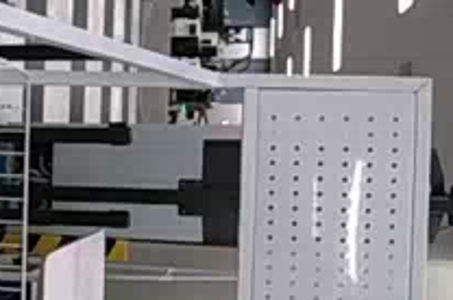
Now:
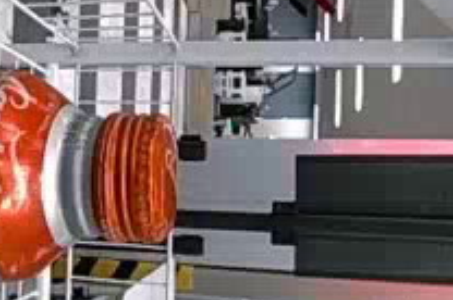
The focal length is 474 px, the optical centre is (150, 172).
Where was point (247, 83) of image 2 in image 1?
[202, 69]
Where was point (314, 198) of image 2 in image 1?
[215, 177]
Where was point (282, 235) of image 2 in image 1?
[186, 208]
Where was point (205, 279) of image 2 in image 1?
[138, 252]
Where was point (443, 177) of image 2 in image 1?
hidden
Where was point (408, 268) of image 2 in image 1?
hidden
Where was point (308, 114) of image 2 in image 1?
hidden
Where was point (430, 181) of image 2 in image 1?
hidden
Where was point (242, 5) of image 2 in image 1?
out of view
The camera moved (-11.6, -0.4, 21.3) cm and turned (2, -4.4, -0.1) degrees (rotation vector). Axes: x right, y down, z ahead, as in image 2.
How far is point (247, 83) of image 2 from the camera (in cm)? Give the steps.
Same point in image 1: (202, 69)
Lens distortion: small
Without the rotation = (202, 69) rotated by (-2, 4.4, 0.1) degrees = (239, 85)
Disparity in x = 239 - 247 = -8 px, too small to triangulate
Depth ≈ 844.3 cm
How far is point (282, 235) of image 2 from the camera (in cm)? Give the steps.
Same point in image 1: (186, 208)
Lens distortion: small
Without the rotation = (186, 208) rotated by (-2, 4.4, 0.1) degrees = (223, 225)
Disparity in x = 223 - 282 = -59 px
Pixels from centre = 223 - 150 = 73 px
Depth = (focal length · move right - pixels from centre · move ahead) / disparity = (474 · (-11.6) - 73 · 21.3) / (-59) = (-5498.4 - 1554.9) / (-59) = -7053.3 / (-59) = 119.5 cm
